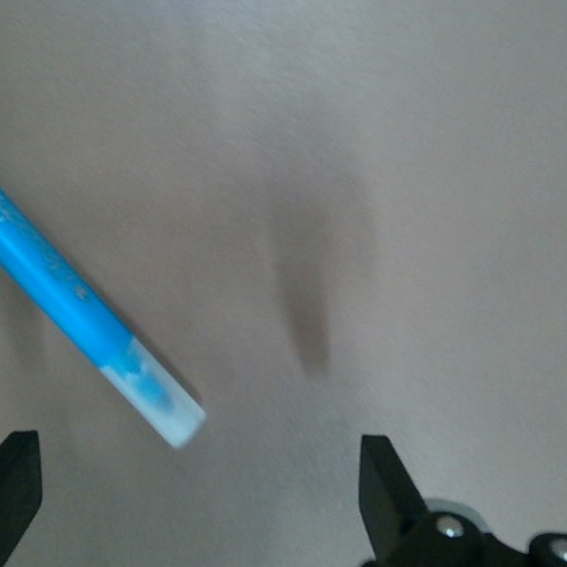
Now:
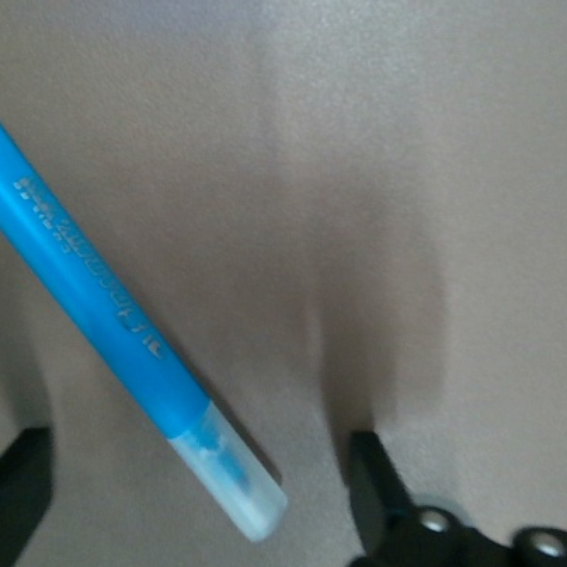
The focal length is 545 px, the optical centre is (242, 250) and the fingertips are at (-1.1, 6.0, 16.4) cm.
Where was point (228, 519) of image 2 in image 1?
[155, 433]
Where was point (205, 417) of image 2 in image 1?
[128, 348]
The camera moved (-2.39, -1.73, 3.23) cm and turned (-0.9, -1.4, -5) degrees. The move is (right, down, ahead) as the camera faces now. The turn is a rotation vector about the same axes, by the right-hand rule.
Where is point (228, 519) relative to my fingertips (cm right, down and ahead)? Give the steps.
Same point in image 1: (155, 433)
Lens distortion: small
Corrected for the turn = (155, 433) rotated by (0.9, 1.4, 5) degrees = (154, 415)
Parallax in y = 415 − 519 = -104 px
Pixels from centre = 415 − 250 = 165 px
Depth = (focal length × move down − pixels from centre × move ahead) / parallax = (545 × (-1.73) − 165 × 3.23) / (-104) = (-942.85 − 532.95) / (-104) = -1475.8 / (-104) = 14.2 cm
Right of the camera = (x − centre x) × depth / focal length = (228 − 242) × 14.2 / 545 = -0.4 cm
Down from the camera = (y − centre y) × depth / focal length = (519 − 250) × 14.2 / 545 = 7.0 cm
From the fingertips = (right, down, depth) − fingertips = (-0.4, 7.0, 14.2) − (-1.1, 6.0, 16.4) = (0.7, 1.0, -2.2) cm
Is that point where the fingertips would close? yes
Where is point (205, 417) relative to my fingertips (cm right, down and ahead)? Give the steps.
Same point in image 1: (128, 348)
Lens distortion: small
Corrected for the turn = (128, 348) rotated by (0.9, 1.4, 5) degrees = (134, 329)
Parallax in y = 329 − 417 = -88 px
Pixels from centre = 329 − 250 = 79 px
Depth = (focal length × move down − pixels from centre × move ahead) / parallax = (545 × (-1.73) − 79 × 3.23) / (-88) = (-942.85 − 255.17) / (-88) = -1198.02 / (-88) = 13.6 cm
Right of the camera = (x − centre x) × depth / focal length = (205 − 242) × 13.6 / 545 = -0.9 cm
Down from the camera = (y − centre y) × depth / focal length = (417 − 250) × 13.6 / 545 = 4.2 cm
From the fingertips = (right, down, depth) − fingertips = (-0.9, 4.2, 13.6) − (-1.1, 6.0, 16.4) = (0.2, -1.8, -2.8) cm
Is that point where the fingertips would close? no
